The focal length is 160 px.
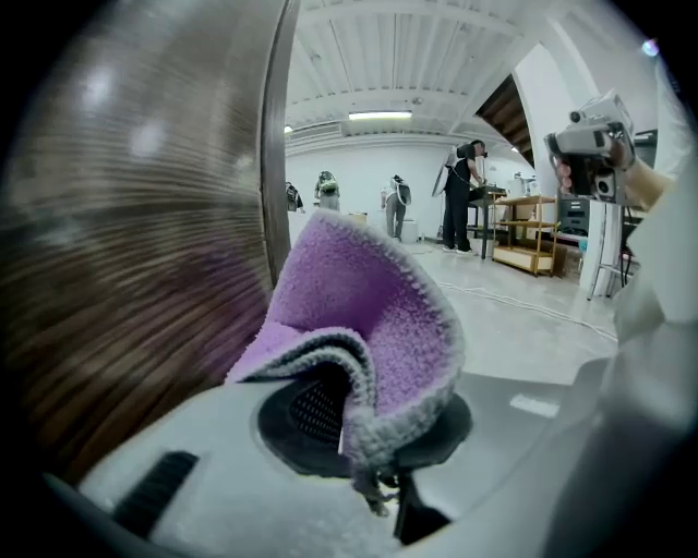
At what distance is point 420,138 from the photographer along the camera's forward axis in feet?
10.625

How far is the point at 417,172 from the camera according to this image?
375.0 centimetres

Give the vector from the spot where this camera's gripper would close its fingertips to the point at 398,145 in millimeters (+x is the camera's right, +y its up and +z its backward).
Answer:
(1133, 3455, -3484)

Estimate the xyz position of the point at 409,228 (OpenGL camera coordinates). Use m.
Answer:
(1.314, 1.129, -3.791)

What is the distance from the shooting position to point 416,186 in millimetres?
3863

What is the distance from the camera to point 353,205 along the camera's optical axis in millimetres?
4207

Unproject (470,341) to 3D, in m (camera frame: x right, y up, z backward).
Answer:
(0.402, -0.233, -0.483)

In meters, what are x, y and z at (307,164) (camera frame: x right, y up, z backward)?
(-1.333, 3.096, -3.989)

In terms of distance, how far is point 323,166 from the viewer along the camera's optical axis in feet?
13.031

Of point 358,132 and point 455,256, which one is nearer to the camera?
point 455,256

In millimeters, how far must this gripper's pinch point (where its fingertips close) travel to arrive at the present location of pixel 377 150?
4927

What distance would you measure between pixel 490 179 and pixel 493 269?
445.2 centimetres

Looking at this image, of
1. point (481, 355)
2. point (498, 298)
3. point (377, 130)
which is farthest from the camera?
point (377, 130)

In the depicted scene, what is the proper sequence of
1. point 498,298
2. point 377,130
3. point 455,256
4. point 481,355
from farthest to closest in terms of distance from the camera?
point 377,130
point 455,256
point 498,298
point 481,355

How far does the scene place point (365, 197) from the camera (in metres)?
4.115

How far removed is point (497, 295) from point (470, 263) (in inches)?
35.69

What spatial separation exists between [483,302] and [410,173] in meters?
4.209

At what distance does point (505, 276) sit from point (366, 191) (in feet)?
12.582

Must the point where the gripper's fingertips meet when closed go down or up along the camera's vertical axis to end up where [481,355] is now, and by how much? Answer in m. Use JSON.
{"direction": "down", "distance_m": 0.201}

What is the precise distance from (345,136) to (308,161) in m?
1.228

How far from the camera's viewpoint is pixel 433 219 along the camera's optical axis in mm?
4040

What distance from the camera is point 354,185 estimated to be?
4.050 metres

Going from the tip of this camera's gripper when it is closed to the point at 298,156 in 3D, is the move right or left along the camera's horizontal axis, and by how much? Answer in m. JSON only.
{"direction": "left", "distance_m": 1.609}

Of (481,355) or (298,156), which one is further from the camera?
(298,156)

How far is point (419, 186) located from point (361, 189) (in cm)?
152.0

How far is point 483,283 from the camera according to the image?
971mm
